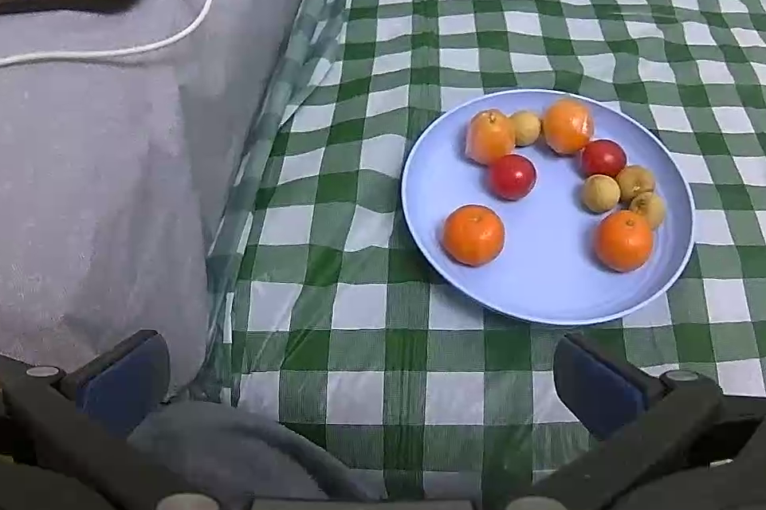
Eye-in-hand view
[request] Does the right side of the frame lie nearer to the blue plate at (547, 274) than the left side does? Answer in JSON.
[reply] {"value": "yes"}
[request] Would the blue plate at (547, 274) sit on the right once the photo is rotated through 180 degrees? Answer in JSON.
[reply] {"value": "no"}
